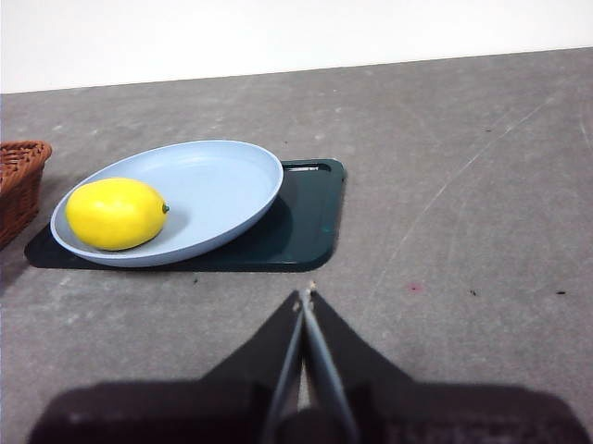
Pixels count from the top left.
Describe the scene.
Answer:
A yellow lemon sits on a pale blue oval plate, which rests on a dark rectangular tray. Part of a brown woven basket shows at the left edge, and the grey surface around them is scuffed. Dark gripper fingers reach in from the bottom.
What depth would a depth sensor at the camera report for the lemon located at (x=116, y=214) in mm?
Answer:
Approx. 311mm.
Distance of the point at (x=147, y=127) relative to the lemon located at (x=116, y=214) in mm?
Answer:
Approx. 319mm.
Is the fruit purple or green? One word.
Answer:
Yellow
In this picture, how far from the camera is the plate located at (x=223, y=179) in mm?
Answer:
Approx. 414mm.
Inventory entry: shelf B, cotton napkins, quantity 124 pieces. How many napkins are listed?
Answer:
The entry lists 124 pieces.
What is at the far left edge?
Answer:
It is part of a brown woven basket.
